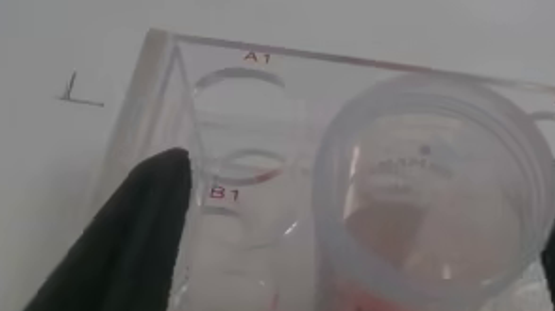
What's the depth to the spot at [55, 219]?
20.6 centimeters

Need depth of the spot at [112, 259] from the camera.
8.7 centimeters

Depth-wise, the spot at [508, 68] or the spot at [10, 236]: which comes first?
the spot at [10, 236]

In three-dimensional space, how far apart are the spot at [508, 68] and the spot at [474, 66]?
1.3 centimeters

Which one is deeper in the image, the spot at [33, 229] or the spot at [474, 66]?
the spot at [474, 66]

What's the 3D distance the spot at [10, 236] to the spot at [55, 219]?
1.5 centimeters

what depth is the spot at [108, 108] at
22.8 centimeters

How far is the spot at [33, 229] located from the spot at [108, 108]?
5.2 centimeters

